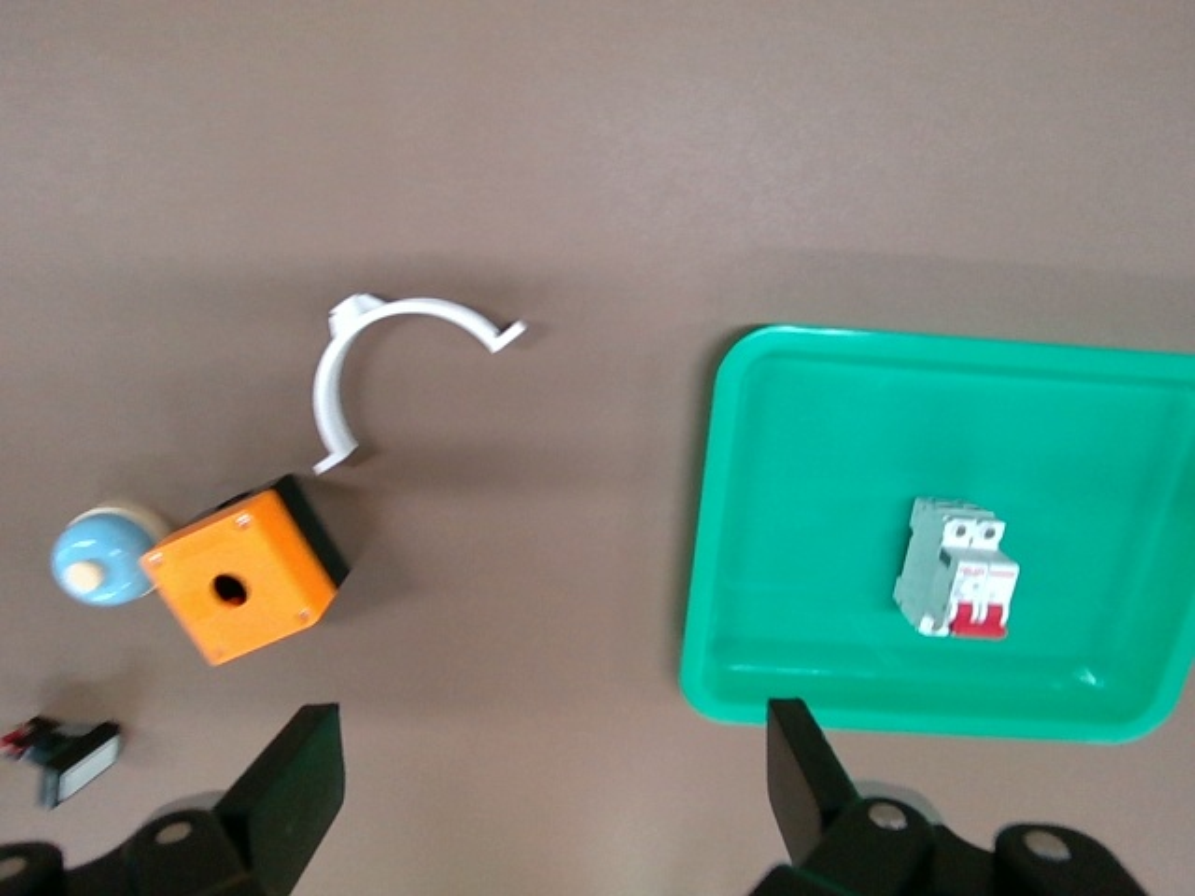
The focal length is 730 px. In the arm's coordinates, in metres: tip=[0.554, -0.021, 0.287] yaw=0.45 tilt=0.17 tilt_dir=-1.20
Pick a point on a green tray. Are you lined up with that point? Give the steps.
Green tray: at (785, 469)
Going straight down, the gripper lands at: (584, 413)
Gap right in the image ≈ 0.124 m
Gap up in the image ≈ -0.039 m
Image right, in the arm's axes = (cos(yaw), sin(yaw)) = (cos(0.45), sin(0.45)) = (0.900, 0.435)
Image up, in the arm's axes = (-sin(yaw), cos(yaw)) = (-0.435, 0.900)
Move = gap right × image right + gap up × image up = 0.124 × (0.900, 0.435) + (-0.039) × (-0.435, 0.900) = (0.129, 0.019) m
Goal = tip + move = (0.554, -0.021) + (0.129, 0.019) = (0.683, -0.002) m
Length of the move = √(0.129² + 0.019²) = 0.130 m
Lined up (within 0.02 m)? 0.130 ≥ 0.02, so no
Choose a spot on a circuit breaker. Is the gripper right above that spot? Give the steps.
Circuit breaker: at (962, 570)
Going straight down, the gripper lands at: (584, 413)
Gap right in the image ≈ 0.212 m
Gap up in the image ≈ -0.080 m
Image right, in the arm's axes = (cos(yaw), sin(yaw)) = (cos(0.45), sin(0.45)) = (0.900, 0.435)
Image up, in the arm's axes = (-sin(yaw), cos(yaw)) = (-0.435, 0.900)
Move = gap right × image right + gap up × image up = 0.212 × (0.900, 0.435) + (-0.080) × (-0.435, 0.900) = (0.226, 0.020) m
Goal = tip + move = (0.554, -0.021) + (0.226, 0.020) = (0.780, -0.001) m
Length of the move = √(0.226² + 0.020²) = 0.227 m
Lined up (within 0.02 m)? 0.227 ≥ 0.02, so no
